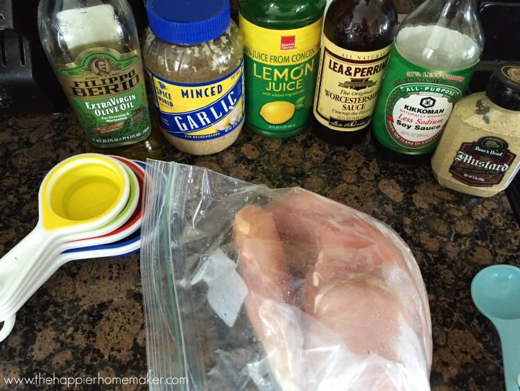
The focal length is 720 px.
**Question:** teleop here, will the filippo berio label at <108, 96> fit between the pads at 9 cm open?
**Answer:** Yep.

